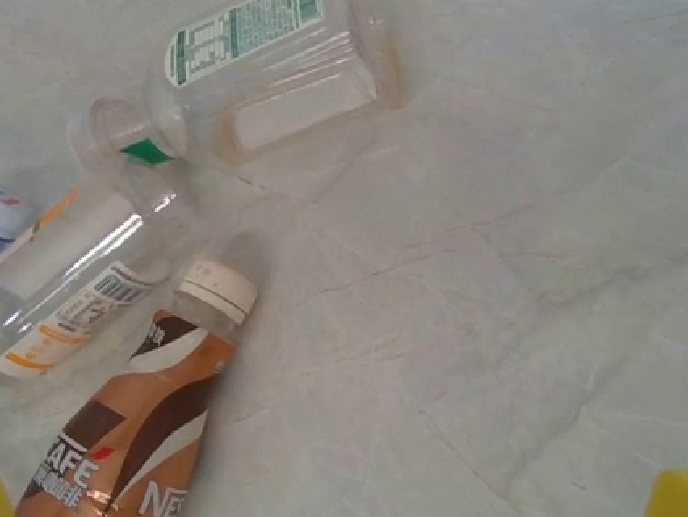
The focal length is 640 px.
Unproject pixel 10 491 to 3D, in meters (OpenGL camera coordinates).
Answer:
(-0.171, -0.120, -0.315)

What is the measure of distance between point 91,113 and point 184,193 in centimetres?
5.9

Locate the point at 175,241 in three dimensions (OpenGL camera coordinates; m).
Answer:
(-0.080, 0.008, -0.298)

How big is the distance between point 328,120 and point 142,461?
0.172 metres

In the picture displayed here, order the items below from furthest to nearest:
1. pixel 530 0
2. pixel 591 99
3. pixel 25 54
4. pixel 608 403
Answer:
pixel 25 54, pixel 530 0, pixel 591 99, pixel 608 403

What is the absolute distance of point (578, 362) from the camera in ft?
0.743

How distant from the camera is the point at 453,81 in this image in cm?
28.3

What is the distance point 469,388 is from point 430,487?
0.128 ft

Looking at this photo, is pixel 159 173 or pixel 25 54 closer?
pixel 159 173

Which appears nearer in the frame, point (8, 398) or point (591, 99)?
point (591, 99)

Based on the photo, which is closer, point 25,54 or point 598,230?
point 598,230

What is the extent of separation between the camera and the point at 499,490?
0.224 metres

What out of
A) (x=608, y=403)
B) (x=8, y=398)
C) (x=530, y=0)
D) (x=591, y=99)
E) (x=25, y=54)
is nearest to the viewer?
(x=608, y=403)

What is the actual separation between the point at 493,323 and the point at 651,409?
0.197 ft

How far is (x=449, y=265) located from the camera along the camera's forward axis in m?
0.257

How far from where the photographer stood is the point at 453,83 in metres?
0.283

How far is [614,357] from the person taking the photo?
0.729 ft

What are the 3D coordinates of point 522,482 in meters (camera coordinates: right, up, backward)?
(0.062, -0.078, -0.222)

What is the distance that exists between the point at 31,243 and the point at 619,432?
0.251 metres

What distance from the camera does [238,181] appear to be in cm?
31.6

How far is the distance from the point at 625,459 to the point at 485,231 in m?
0.096

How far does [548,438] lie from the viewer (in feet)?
0.731

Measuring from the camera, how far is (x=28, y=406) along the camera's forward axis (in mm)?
328
